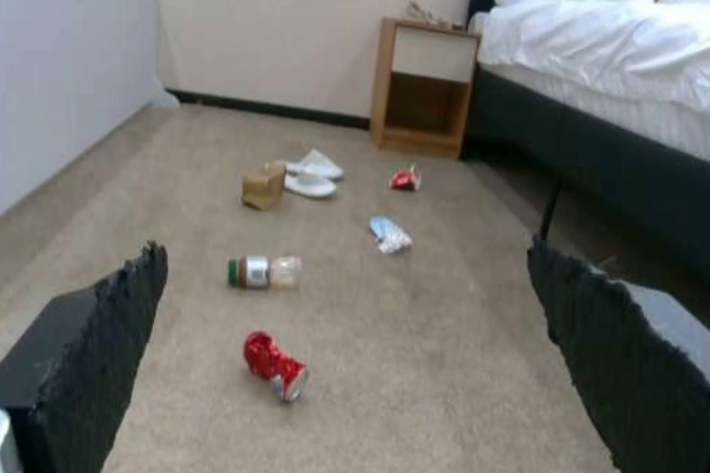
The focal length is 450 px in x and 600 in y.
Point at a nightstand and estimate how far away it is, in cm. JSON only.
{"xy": [425, 71], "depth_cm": 200.4}
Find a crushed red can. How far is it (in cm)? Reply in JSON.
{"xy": [269, 364], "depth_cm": 75.8}
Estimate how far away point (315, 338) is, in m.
0.901
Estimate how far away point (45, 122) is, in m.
1.241
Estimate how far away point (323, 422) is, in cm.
72.6
